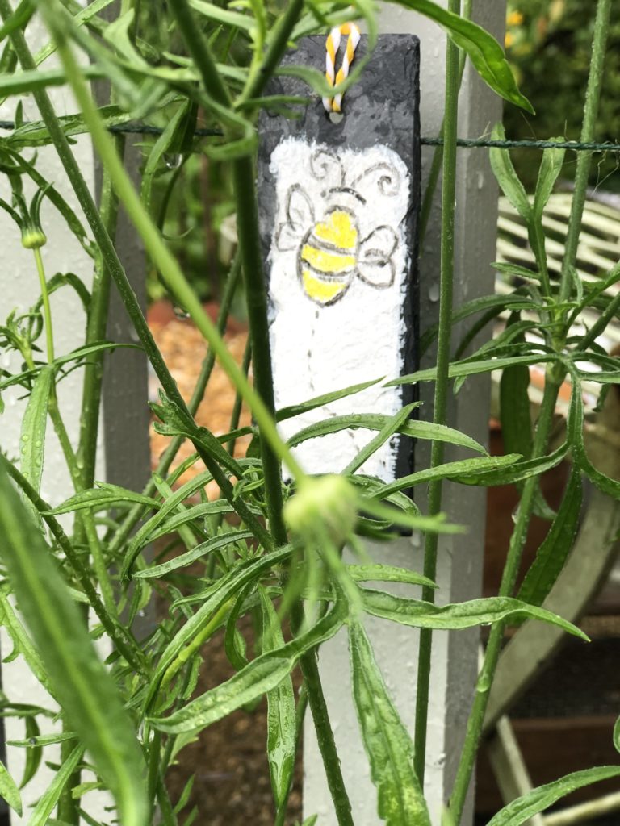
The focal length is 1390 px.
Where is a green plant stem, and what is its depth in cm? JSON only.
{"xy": [543, 422], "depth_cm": 54.9}
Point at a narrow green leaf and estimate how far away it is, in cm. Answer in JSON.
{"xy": [458, 611], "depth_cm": 41.8}
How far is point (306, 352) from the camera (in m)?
0.587
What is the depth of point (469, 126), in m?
0.595
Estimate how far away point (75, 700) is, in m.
0.295
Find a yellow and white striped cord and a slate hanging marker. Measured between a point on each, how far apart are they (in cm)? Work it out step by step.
Yellow and white striped cord: pixel (345, 60), depth ≈ 55.1 cm
Slate hanging marker: pixel (344, 249), depth ≈ 57.5 cm
Offset in the image plane ≈ 7.2 cm
Depth offset = 57.5 - 55.1 = 2.4 cm
Total distance = √(offset in the image plane² + depth offset²) = √(7.2² + 2.4²) = 7.6 cm
